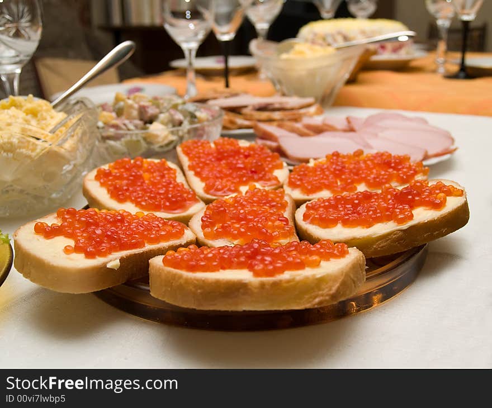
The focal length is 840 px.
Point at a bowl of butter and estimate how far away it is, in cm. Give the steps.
Pixel: (306, 68)
Endpoints: (257, 61), (350, 74)
Size in the image = sqrt((350 - 257)**2 + (74 - 61)**2) = 94 px
True size ~ 10.1 cm
Distance = focal length * true size / size in the image = 840 * 10.1 / 94 = 90.3 cm
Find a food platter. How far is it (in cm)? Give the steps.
Pixel: (238, 321)
Endpoints: (104, 301), (412, 281)
Size in the image = sqrt((412 - 104)**2 + (301 - 281)**2) = 309 px
True size ~ 19.0 cm
Distance = focal length * true size / size in the image = 840 * 19.0 / 309 = 51.7 cm
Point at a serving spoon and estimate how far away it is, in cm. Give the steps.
Pixel: (351, 43)
Endpoints: (277, 47), (415, 34)
Size in the image = sqrt((415 - 277)**2 + (47 - 34)**2) = 139 px
True size ~ 15.2 cm
Distance = focal length * true size / size in the image = 840 * 15.2 / 139 = 91.9 cm
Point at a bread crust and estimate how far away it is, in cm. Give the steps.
Pixel: (260, 288)
Endpoints: (151, 292), (364, 280)
Size in the image = sqrt((364 - 151)**2 + (292 - 280)**2) = 213 px
True size ~ 12.4 cm
Distance = focal length * true size / size in the image = 840 * 12.4 / 213 = 48.9 cm
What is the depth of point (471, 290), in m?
0.536
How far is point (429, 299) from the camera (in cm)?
52.7
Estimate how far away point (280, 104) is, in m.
0.825
